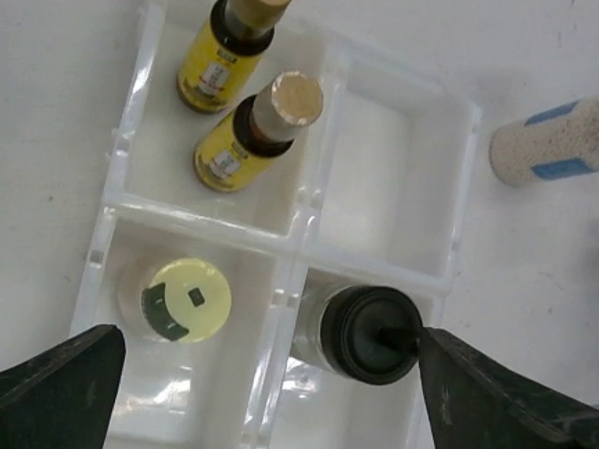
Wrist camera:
end effector lateral offset to the amber yellow-labelled bottle at pixel (x=235, y=36) - left 25 mm
sensor-to-amber yellow-labelled bottle at pixel (x=235, y=36) distance - 294 mm
